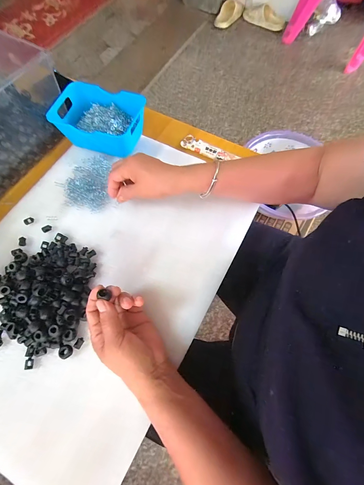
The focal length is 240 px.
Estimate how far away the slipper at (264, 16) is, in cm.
132.1
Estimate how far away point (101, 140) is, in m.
0.405
